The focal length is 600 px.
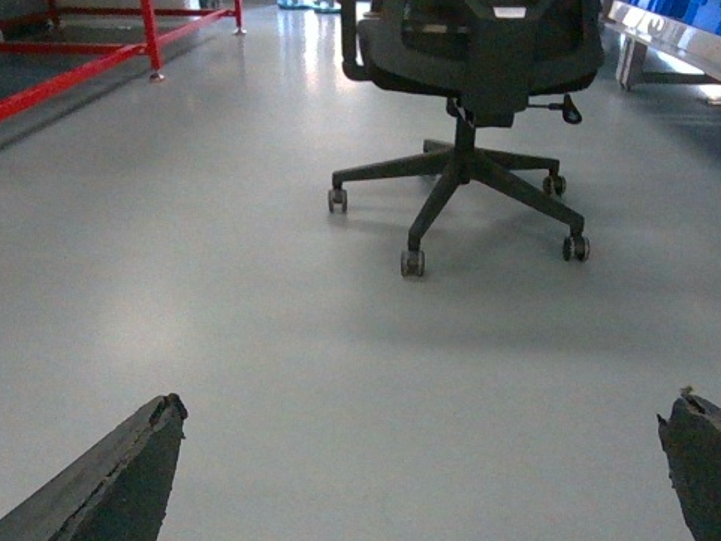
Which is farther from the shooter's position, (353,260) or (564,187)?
(564,187)

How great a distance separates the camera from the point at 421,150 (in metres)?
2.00

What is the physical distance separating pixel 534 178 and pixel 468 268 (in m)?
0.59

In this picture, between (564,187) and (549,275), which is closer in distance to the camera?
(549,275)

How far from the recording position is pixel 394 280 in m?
1.27

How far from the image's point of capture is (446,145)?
165.5 centimetres

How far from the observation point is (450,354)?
3.462ft

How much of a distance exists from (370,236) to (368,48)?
0.43 m

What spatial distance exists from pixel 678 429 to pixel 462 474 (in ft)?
2.57

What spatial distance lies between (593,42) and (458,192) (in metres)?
0.58

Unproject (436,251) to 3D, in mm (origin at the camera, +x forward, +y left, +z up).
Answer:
(1379, -173, 42)

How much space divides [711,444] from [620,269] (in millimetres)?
1338

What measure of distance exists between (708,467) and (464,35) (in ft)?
3.90

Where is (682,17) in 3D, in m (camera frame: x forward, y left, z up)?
(2.025, -1.095, 0.863)

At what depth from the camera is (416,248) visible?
4.216 ft

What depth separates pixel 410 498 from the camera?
795 mm

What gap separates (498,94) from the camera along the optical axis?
3.747 feet

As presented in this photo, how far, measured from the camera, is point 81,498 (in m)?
0.08

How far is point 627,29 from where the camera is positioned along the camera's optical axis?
2317 millimetres

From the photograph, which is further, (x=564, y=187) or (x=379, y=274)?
(x=564, y=187)

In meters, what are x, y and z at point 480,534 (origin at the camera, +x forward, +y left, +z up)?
(0.748, -0.152, -0.334)
